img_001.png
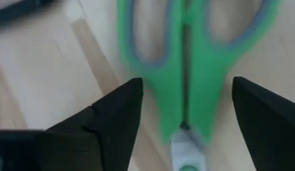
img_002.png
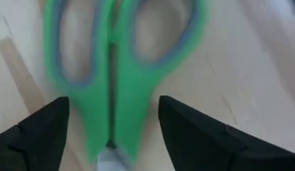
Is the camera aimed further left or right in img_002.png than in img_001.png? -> right
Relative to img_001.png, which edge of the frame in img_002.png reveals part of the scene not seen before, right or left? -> right
